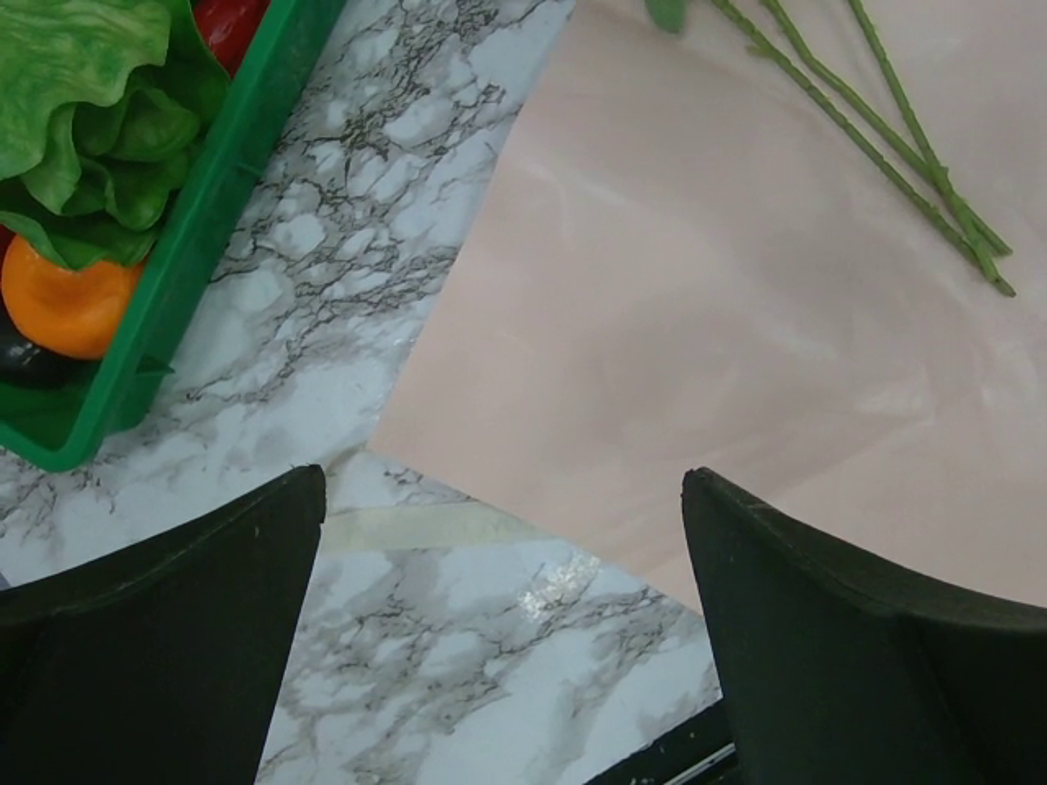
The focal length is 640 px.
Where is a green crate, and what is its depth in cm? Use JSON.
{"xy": [56, 429], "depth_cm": 34.5}
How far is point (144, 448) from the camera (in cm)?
38.7
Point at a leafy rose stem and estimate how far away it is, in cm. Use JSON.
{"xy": [918, 162], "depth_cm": 32.7}
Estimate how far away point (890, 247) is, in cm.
33.4
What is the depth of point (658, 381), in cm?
35.3
